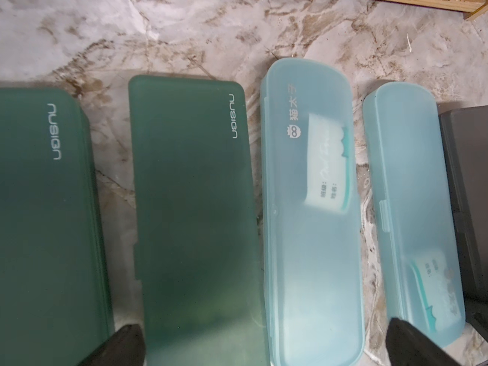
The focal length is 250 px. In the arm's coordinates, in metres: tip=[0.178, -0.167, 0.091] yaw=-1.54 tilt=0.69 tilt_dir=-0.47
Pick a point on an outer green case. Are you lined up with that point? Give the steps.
Outer green case: pixel (198, 261)
Going straight down, the gripper lands at: (230, 296)
Offset right in the image ≈ -0.018 m
Offset up in the image ≈ 0.019 m
Image right, in the arm's axes = (cos(yaw), sin(yaw)) = (cos(-1.54), sin(-1.54)) = (0.031, -1.000)
Image up, in the arm's axes = (-sin(yaw), cos(yaw)) = (1.000, 0.031)
Move = offset right * image right + offset up * image up = -0.018 * (0.031, -1.000) + 0.019 * (1.000, 0.031) = (0.018, 0.019) m
New position = tip + move = (0.178, -0.167) + (0.018, 0.019) = (0.196, -0.148) m
Distance to move = sqrt(0.018^2 + 0.019^2) = 0.026 m
Lined up (within 0.02 m)? 0.026 >= 0.02, so no
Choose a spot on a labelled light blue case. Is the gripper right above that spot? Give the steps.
Labelled light blue case: pixel (409, 177)
Going straight down, the gripper lands at: (230, 296)
Offset right in the image ≈ 0.157 m
Offset up in the image ≈ 0.075 m
Image right, in the arm's axes = (cos(yaw), sin(yaw)) = (cos(-1.54), sin(-1.54)) = (0.031, -1.000)
Image up, in the arm's axes = (-sin(yaw), cos(yaw)) = (1.000, 0.031)
Move = offset right * image right + offset up * image up = 0.157 * (0.031, -1.000) + 0.075 * (1.000, 0.031) = (0.080, -0.155) m
New position = tip + move = (0.178, -0.167) + (0.080, -0.155) = (0.258, -0.322) m
Distance to move = sqrt(0.080^2 + (-0.155)^2) = 0.174 m
Lined up (within 0.02 m)? 0.174 >= 0.02, so no
